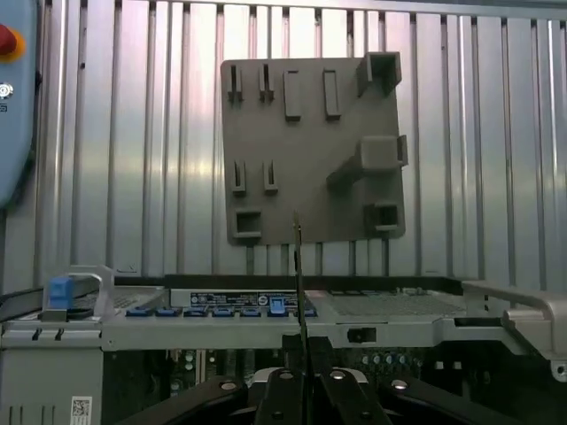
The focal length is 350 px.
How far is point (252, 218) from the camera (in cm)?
39.1
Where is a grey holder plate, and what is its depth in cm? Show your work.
Position in the image: (315, 148)
Endpoints: (310, 60), (319, 241)
Apparent span = √((319 - 310)² + (241 - 60)²) = 181 px
Physical span ≈ 21.3 cm
Depth = focal length · physical span / apparent span = 350 · 21.3 / 181 = 41.2 cm
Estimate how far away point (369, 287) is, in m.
0.39
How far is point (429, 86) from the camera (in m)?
0.43
